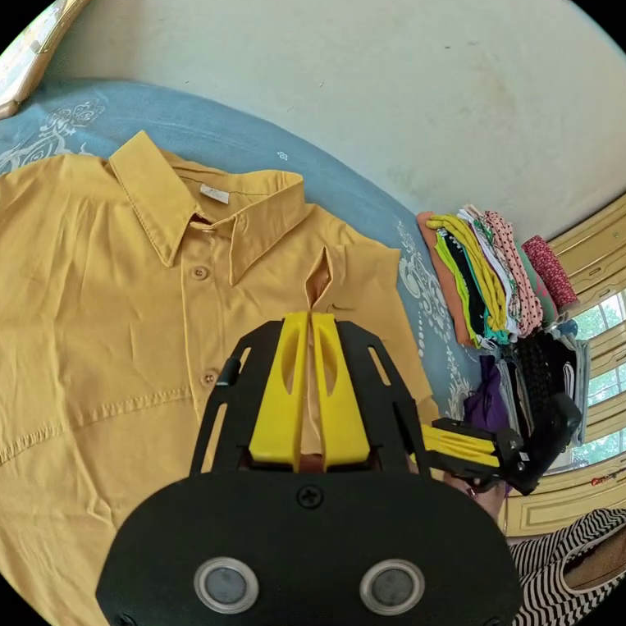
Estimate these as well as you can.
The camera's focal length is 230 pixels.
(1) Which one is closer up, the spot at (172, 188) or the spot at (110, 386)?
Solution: the spot at (110, 386)
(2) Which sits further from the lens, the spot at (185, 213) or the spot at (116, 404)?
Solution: the spot at (185, 213)
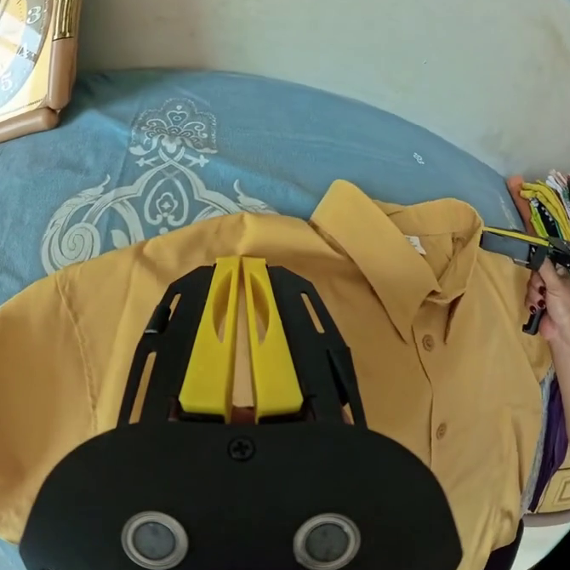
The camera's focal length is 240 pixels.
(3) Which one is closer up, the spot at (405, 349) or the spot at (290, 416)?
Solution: the spot at (290, 416)
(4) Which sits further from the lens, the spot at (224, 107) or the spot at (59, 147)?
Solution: the spot at (224, 107)
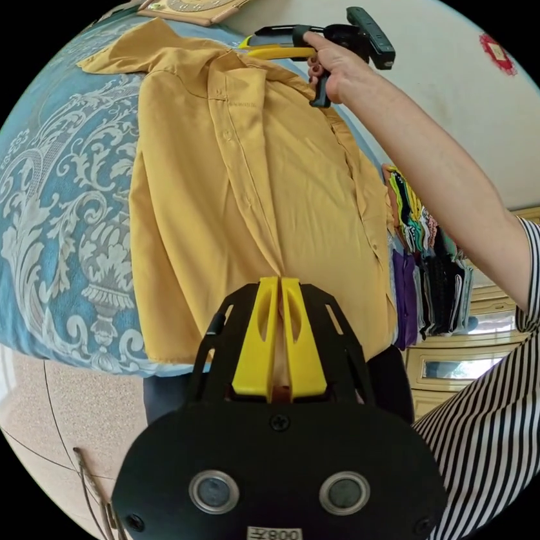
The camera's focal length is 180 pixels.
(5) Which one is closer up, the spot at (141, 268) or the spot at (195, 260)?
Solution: the spot at (141, 268)
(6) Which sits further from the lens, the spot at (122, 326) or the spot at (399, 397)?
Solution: the spot at (399, 397)
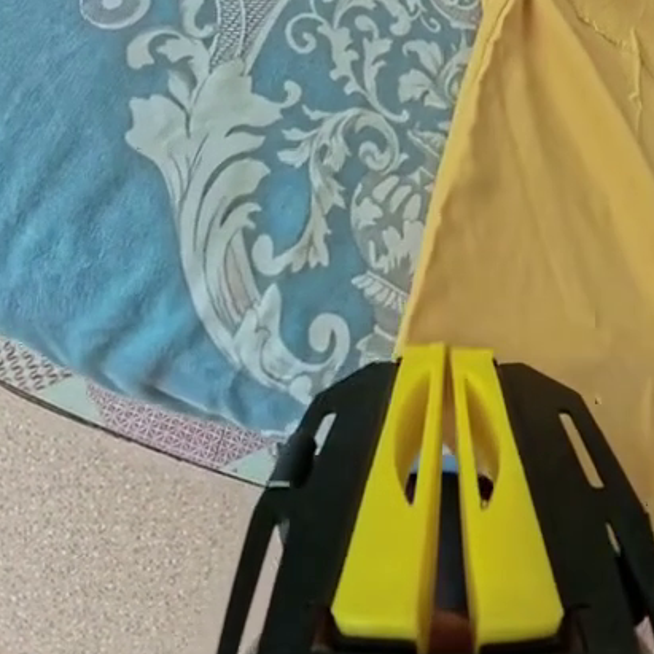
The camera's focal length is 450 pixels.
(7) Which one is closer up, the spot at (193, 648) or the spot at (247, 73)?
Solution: the spot at (247, 73)
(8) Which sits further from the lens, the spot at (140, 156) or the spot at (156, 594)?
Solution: the spot at (156, 594)
